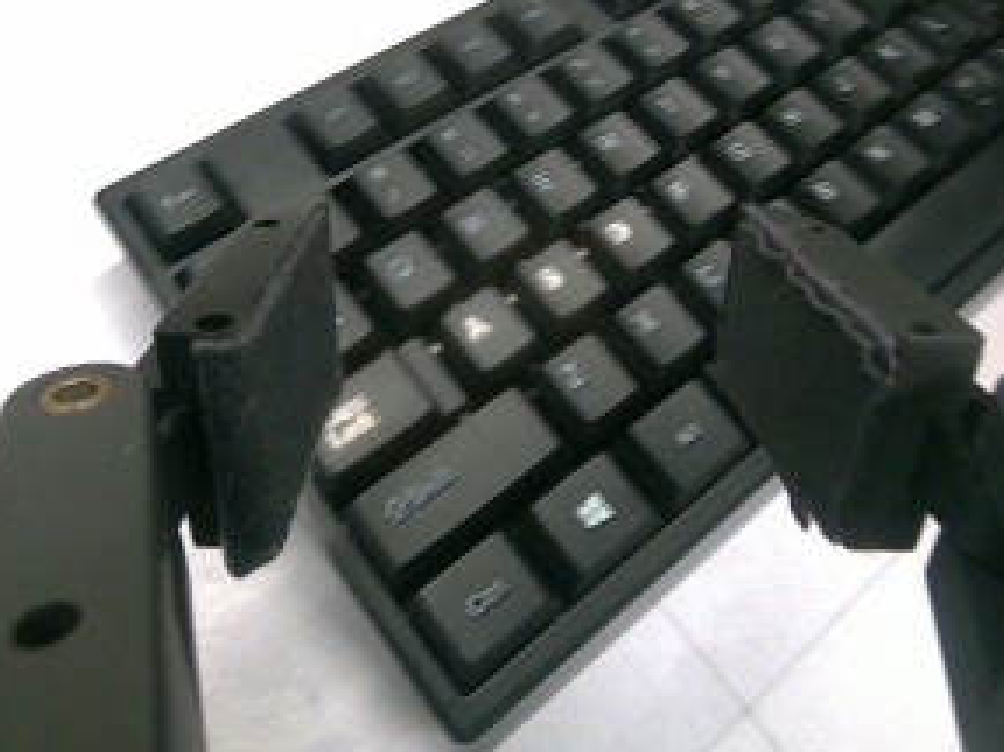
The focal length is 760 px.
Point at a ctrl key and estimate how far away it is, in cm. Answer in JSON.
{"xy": [481, 610], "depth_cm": 12.4}
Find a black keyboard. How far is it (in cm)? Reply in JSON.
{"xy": [897, 71], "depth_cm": 18.6}
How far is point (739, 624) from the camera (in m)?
0.14
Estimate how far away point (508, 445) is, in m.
0.14
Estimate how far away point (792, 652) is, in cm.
14.1
